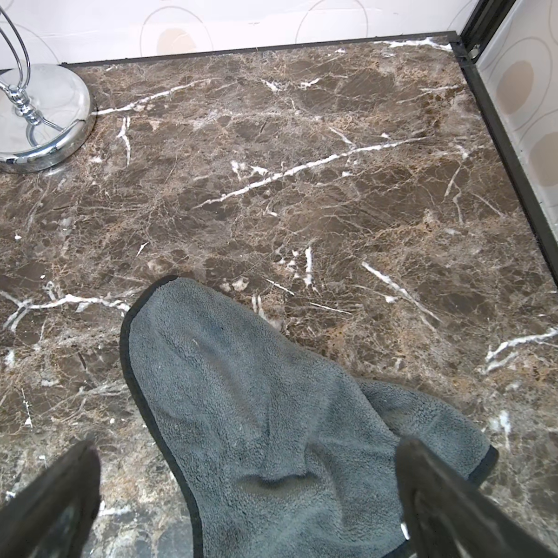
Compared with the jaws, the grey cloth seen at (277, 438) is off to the right.
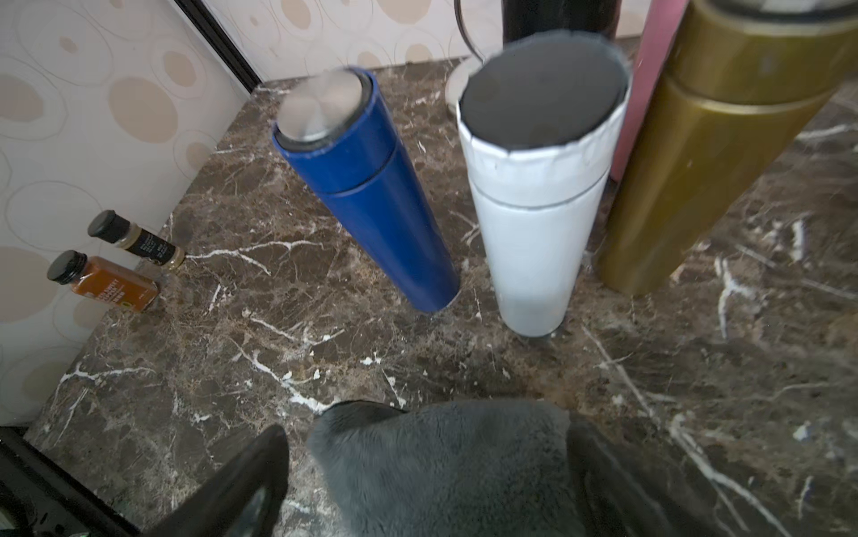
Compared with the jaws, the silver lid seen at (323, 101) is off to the left.
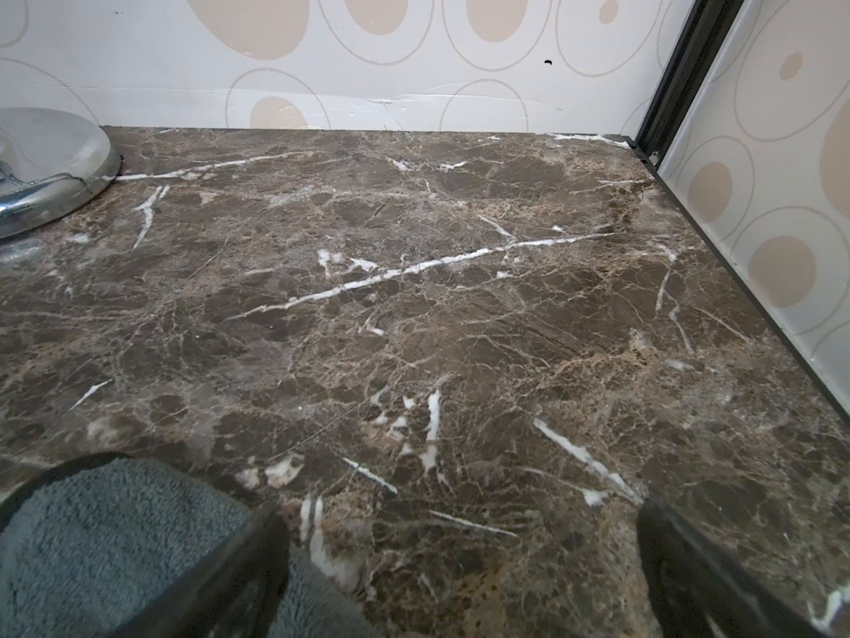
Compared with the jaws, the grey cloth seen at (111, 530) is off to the left.
